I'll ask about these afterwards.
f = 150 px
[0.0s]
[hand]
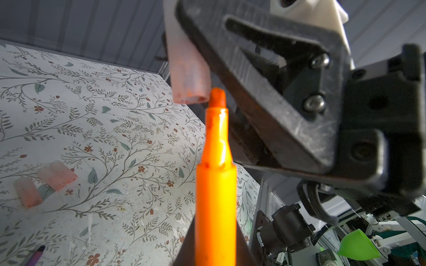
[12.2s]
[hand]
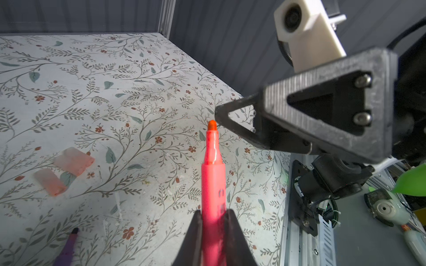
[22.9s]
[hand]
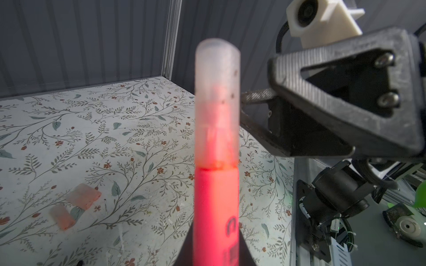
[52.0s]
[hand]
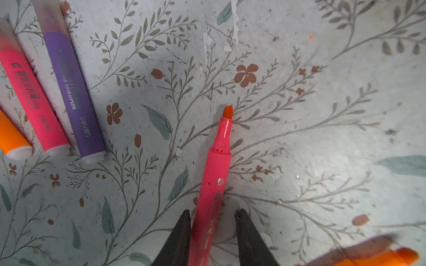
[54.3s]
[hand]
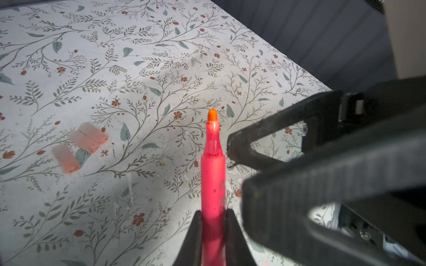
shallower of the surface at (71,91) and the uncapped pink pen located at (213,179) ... The uncapped pink pen located at (213,179)
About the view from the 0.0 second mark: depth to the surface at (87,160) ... 28.1 cm
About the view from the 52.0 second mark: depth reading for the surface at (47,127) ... 12.3 cm
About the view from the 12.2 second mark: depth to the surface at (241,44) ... 58.8 cm
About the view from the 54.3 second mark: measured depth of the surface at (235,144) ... 10.0 cm
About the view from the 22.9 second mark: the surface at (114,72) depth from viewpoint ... 58.9 cm
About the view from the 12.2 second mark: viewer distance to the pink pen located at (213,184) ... 8.7 cm
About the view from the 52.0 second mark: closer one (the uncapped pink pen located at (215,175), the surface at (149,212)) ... The uncapped pink pen located at (215,175)
